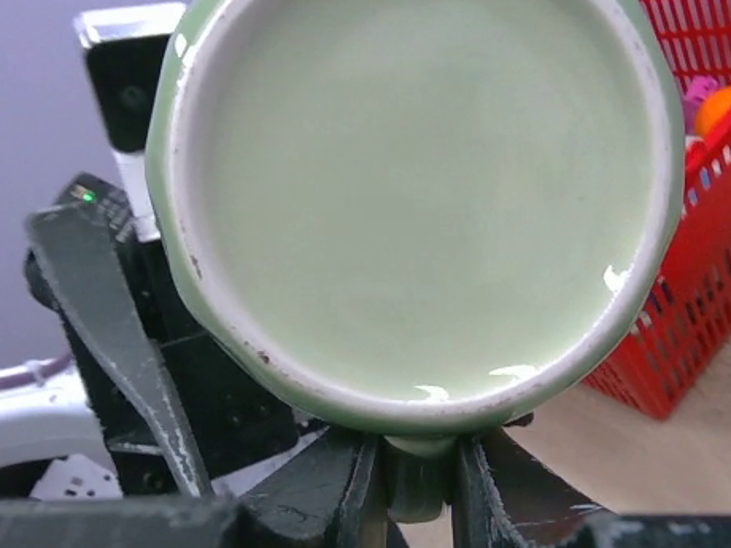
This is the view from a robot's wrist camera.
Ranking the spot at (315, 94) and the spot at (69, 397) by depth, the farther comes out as the spot at (69, 397).
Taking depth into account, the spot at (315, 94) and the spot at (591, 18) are 1.6 in apart.
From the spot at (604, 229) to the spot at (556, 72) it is 0.9 in.
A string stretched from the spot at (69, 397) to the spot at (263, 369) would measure 12.8 in.
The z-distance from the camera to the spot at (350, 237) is 3.4 in.
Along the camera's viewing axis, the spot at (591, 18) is 3.4 in out.
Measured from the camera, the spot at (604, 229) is 3.6 in away.
